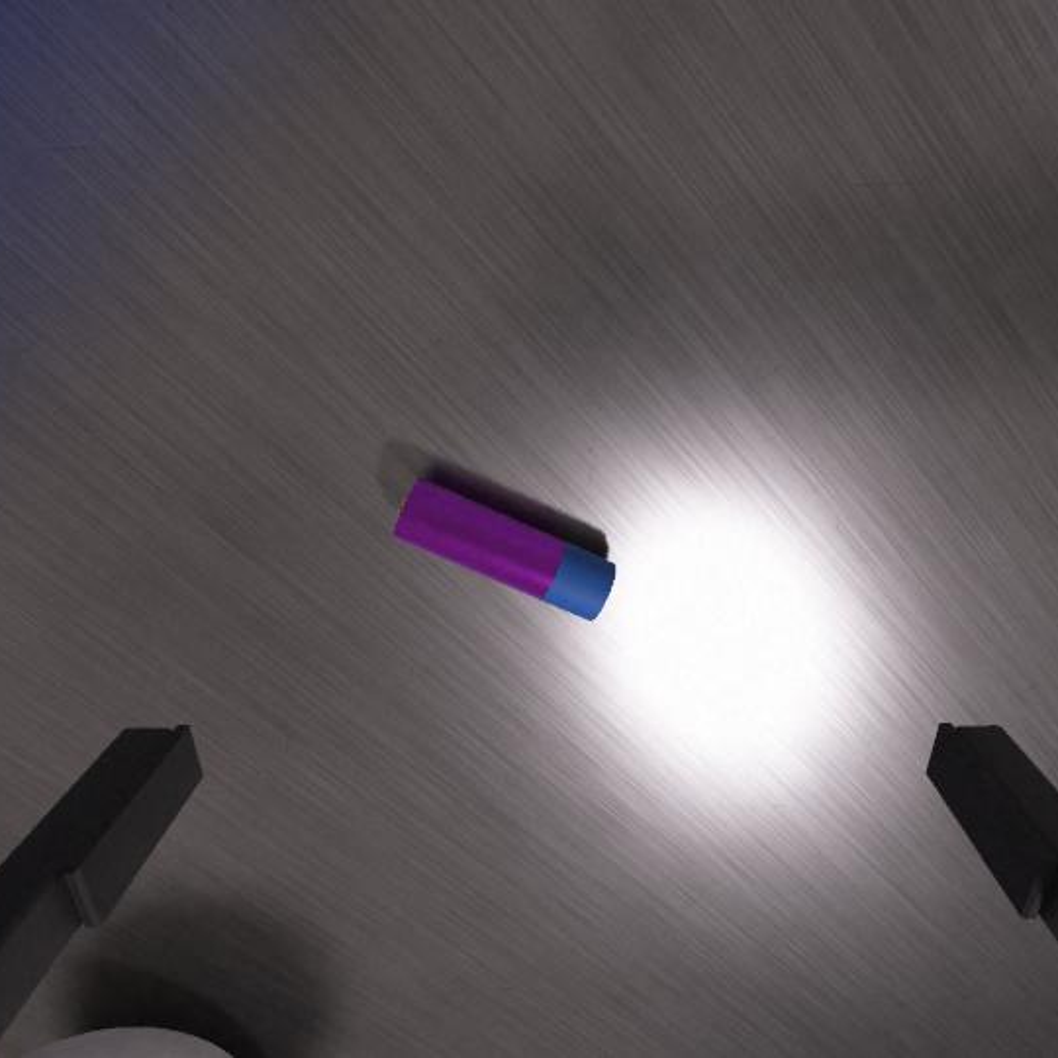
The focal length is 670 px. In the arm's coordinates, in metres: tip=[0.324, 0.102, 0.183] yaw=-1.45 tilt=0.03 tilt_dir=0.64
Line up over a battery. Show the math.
Battery: pixel (504, 549)
Where the gripper would land: (576, 480)
Error right in the picture ≈ -0.022 m
Error up in the picture ≈ -0.016 m
Picture right, in the arm's axes = (cos(yaw), sin(yaw)) = (cos(-1.45), sin(-1.45)) = (0.121, -0.993)
Picture up, in the arm's axes = (-sin(yaw), cos(yaw)) = (0.993, 0.121)
Move = error right × picture right + error up × picture up = -0.022 × (0.121, -0.993) + (-0.016) × (0.993, 0.121) = (-0.019, 0.020) m
New position = tip + move = (0.324, 0.102) + (-0.019, 0.020) = (0.305, 0.122) m
Distance to move = √((-0.019)² + 0.020²) = 0.028 m
Lined up before moving (within 0.02 m)? 0.028 ≥ 0.02, so no
